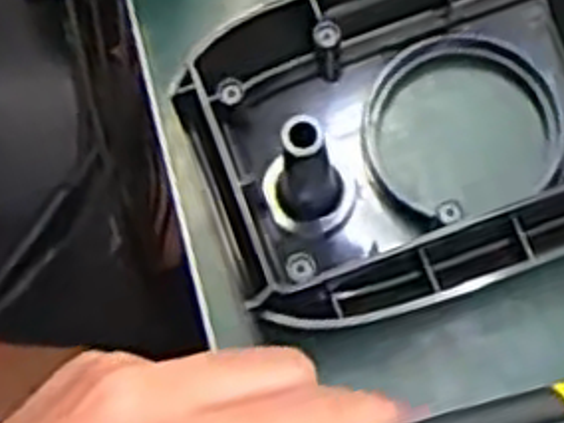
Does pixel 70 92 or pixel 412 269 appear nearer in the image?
pixel 412 269

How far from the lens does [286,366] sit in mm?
333

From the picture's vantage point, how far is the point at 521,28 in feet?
1.26

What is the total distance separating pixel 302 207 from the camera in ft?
1.21

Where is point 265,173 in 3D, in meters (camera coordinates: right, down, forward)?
(-0.005, -0.012, 0.380)

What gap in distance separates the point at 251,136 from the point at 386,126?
0.141 feet

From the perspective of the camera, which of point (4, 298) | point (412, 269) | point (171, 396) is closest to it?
point (171, 396)

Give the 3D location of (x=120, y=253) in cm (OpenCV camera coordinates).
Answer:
(-7.3, 1.9, 55.9)

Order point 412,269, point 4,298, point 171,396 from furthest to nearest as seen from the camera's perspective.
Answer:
point 4,298 → point 412,269 → point 171,396

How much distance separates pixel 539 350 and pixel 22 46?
1.106 ft

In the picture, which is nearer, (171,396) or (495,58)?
(171,396)

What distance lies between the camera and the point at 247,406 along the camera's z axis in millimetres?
318

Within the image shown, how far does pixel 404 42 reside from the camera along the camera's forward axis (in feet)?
1.25

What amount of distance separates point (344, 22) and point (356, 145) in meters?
0.04

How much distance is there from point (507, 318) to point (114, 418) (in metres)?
0.13

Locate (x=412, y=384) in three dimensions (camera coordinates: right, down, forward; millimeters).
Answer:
(38, 51, 366)

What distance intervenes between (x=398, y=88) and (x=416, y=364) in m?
0.09

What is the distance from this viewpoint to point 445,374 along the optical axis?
1.203 feet

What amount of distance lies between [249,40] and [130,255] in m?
0.22

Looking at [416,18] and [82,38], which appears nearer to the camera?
[416,18]

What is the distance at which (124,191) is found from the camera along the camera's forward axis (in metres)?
0.56

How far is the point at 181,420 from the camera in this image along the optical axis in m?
0.31

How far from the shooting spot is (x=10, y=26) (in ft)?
2.01
